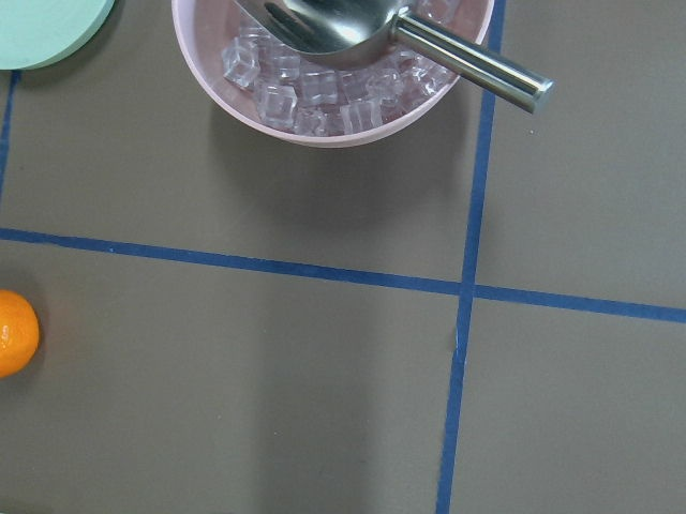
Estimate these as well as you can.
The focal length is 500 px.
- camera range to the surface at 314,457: 0.381 m
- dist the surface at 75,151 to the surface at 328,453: 0.325 m
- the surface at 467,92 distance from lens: 0.384 m
